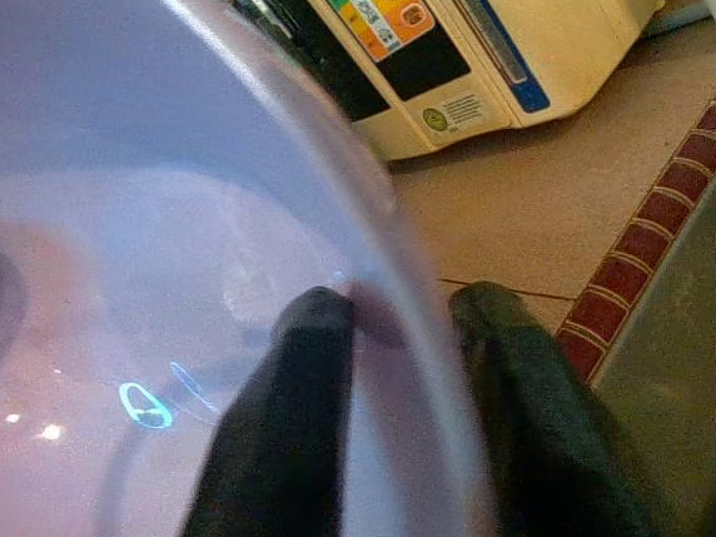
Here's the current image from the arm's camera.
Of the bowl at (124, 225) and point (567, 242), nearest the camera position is the bowl at (124, 225).
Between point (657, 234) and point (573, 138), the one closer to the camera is point (657, 234).
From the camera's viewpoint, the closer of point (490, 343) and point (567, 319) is point (490, 343).
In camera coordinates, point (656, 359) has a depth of 7.8 in.
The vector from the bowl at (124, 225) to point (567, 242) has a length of 7.4 in.
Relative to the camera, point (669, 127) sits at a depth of 9.4 in.
